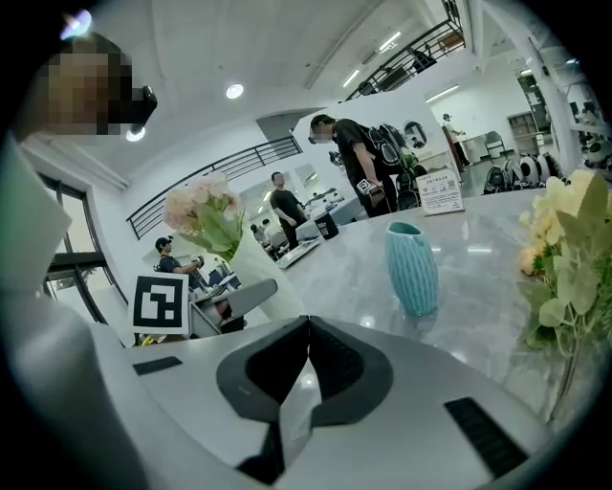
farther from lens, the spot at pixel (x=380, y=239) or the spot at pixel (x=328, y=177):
spot at pixel (x=328, y=177)
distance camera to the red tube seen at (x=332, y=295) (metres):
no red tube in this image
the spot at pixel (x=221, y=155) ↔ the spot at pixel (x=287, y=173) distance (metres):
2.28
